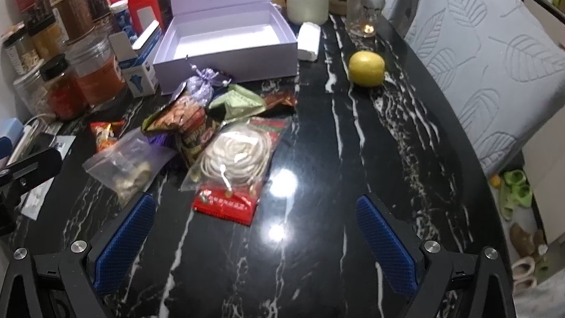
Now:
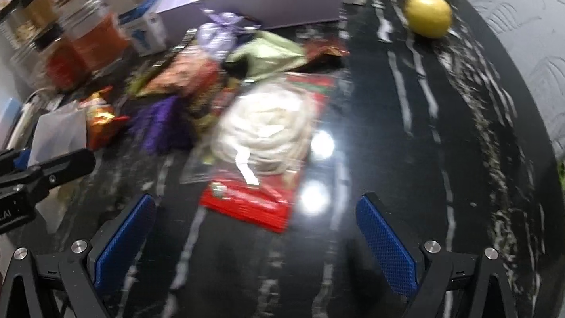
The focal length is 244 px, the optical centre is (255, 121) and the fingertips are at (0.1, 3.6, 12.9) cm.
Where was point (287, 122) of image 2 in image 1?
[251, 151]
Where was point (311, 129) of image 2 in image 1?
[268, 156]
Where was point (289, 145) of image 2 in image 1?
[253, 166]
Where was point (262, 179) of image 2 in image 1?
[235, 189]
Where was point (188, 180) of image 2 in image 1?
[180, 191]
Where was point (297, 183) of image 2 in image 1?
[259, 192]
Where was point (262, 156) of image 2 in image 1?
[235, 173]
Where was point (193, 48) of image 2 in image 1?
[187, 97]
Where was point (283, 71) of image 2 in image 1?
[249, 116]
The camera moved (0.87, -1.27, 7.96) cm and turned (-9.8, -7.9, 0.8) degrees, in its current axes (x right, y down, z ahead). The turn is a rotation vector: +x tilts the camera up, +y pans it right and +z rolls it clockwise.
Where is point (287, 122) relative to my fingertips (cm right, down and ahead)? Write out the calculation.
Match in image 1: (251, 151)
Lens distortion: small
Without the rotation = (251, 151) rotated by (9.8, 7.9, -0.8) degrees = (285, 109)
Shift in y = 109 − 122 = -13 px
Pixels from centre = 109 − 121 = -12 px
Depth = (focal length × move down − pixels from centre × move ahead) ÷ shift = (244 × (-1.27) − (-12) × 7.96) ÷ (-13) = (-309.88 − (-95.52)) ÷ (-13) = -214.36 ÷ (-13) = 16.5 cm
Right of the camera = (x − centre x) × depth ÷ focal length = (287 − 255) × 16.5 ÷ 244 = 2.2 cm
Down from the camera = (y − centre y) × depth ÷ focal length = (122 − 121) × 16.5 ÷ 244 = 0.1 cm
Offset = (right, down, depth) − fingertips = (2.2, 0.1, 16.5) − (0.1, 3.6, 12.9) = (2.1, -3.5, 3.6) cm
Between the fingers? no
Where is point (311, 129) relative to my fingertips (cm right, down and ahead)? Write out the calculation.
Match in image 1: (268, 156)
Lens distortion: small
Without the rotation = (268, 156) rotated by (9.8, 7.9, -0.8) degrees = (302, 114)
Shift in y = 114 − 129 = -15 px
Pixels from centre = 114 − 121 = -7 px
Depth = (focal length × move down − pixels from centre × move ahead) ÷ shift = (244 × (-1.27) − (-7) × 7.96) ÷ (-15) = (-309.88 − (-55.72)) ÷ (-15) = -254.16 ÷ (-15) = 16.9 cm
Right of the camera = (x − centre x) × depth ÷ focal length = (311 − 255) × 16.9 ÷ 244 = 3.9 cm
Down from the camera = (y − centre y) × depth ÷ focal length = (129 − 121) × 16.9 ÷ 244 = 0.6 cm
Offset = (right, down, depth) − fingertips = (3.9, 0.6, 16.9) − (0.1, 3.6, 12.9) = (3.8, -3.0, 4.0) cm
Between the fingers? no
